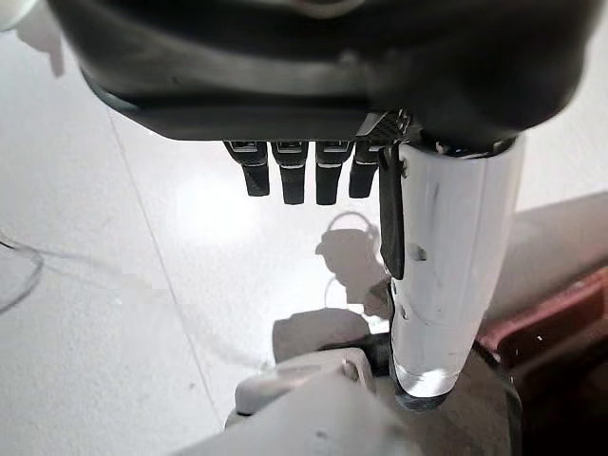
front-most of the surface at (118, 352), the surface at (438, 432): surface at (438, 432)
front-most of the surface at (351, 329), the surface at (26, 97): surface at (351, 329)
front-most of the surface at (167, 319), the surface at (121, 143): surface at (167, 319)
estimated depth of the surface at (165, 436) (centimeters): 47.5
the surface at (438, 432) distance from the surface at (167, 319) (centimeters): 44.9
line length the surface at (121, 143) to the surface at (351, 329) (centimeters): 56.0
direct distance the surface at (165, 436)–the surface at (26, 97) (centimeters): 74.4
